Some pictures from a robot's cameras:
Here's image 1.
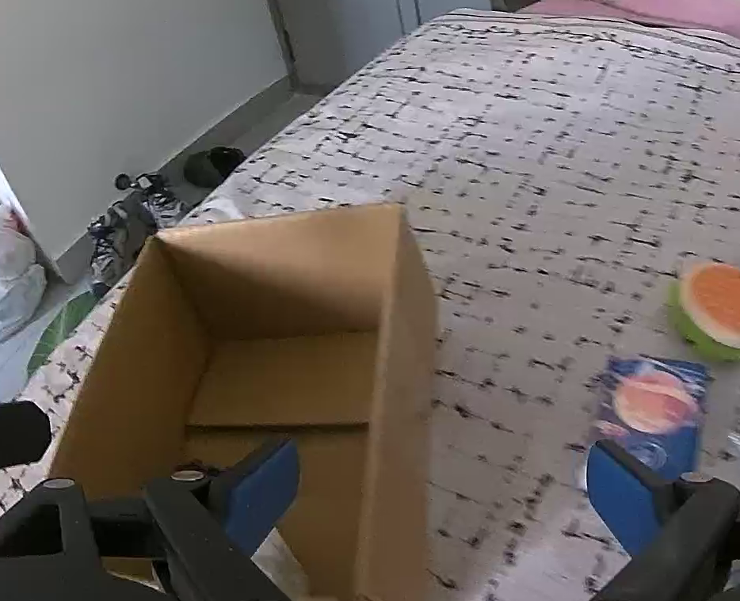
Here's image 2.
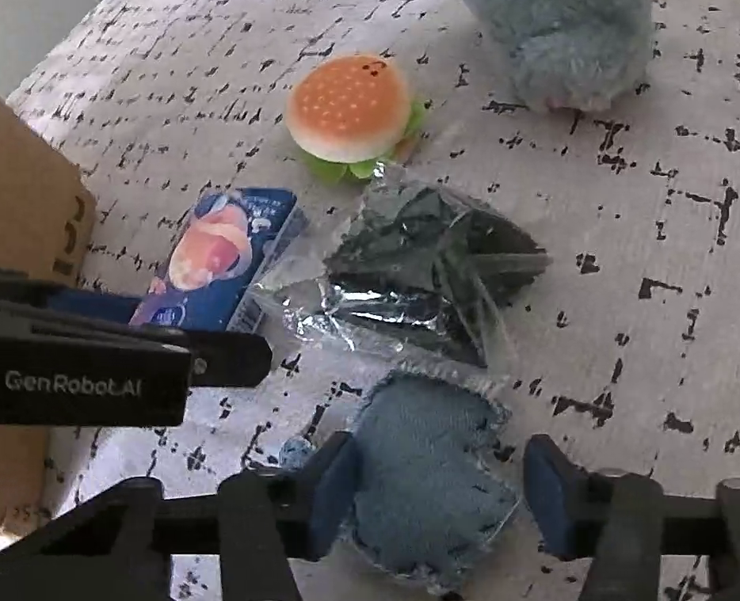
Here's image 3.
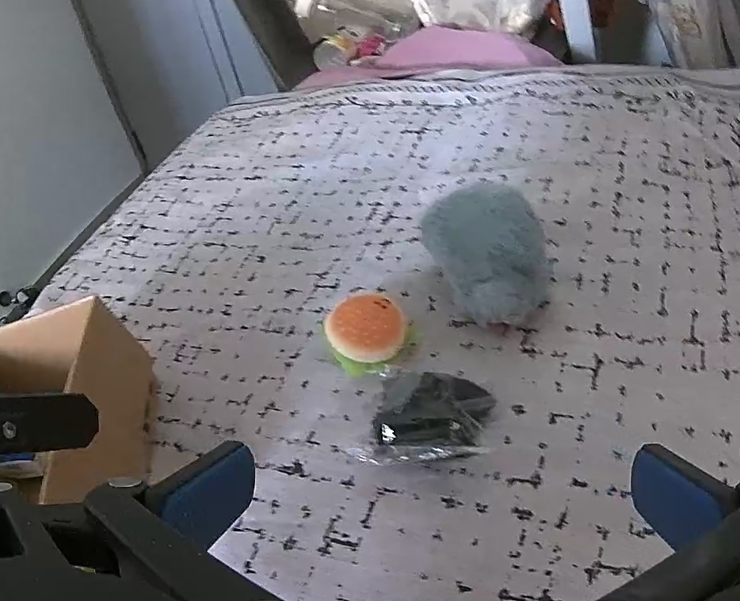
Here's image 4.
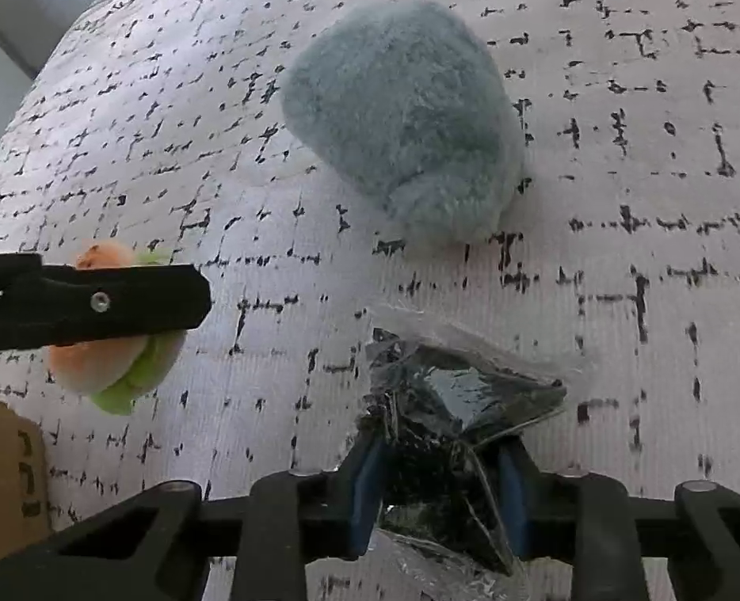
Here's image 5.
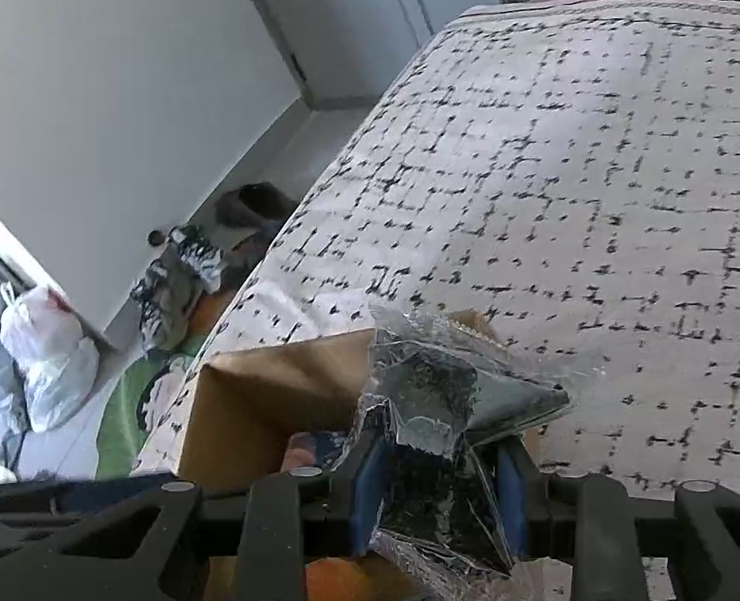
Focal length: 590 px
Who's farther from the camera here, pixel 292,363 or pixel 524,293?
The more distant is pixel 524,293.
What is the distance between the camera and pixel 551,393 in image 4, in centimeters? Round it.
Its depth is about 13 cm.
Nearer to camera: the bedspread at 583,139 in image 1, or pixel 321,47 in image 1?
Going with the bedspread at 583,139 in image 1.
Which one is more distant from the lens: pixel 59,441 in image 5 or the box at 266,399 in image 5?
Pixel 59,441 in image 5, it's more distant.
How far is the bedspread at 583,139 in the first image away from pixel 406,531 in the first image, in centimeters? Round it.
37 cm
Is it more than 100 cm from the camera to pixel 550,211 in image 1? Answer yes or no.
No
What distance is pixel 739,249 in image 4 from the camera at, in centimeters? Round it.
17 cm, roughly.
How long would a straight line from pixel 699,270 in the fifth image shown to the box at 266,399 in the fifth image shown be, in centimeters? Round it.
~26 cm
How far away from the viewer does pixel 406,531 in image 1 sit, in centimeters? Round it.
The camera is 23 cm from pixel 406,531 in image 1.
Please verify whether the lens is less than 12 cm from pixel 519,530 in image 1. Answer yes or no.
No
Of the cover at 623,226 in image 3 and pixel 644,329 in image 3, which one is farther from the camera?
I think the cover at 623,226 in image 3.
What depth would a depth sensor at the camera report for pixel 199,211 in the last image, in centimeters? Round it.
I'd say 148 cm.
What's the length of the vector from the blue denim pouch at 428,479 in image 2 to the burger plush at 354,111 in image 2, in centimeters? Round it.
~14 cm
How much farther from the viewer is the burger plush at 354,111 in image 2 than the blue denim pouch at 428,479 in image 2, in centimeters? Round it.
Around 9 cm deeper.
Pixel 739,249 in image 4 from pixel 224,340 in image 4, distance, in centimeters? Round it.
Roughly 21 cm.
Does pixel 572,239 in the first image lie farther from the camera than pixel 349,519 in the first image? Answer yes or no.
Yes
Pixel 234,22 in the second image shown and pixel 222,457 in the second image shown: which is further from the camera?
Pixel 234,22 in the second image shown is deeper.
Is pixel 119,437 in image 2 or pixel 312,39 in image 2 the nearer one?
Pixel 119,437 in image 2.
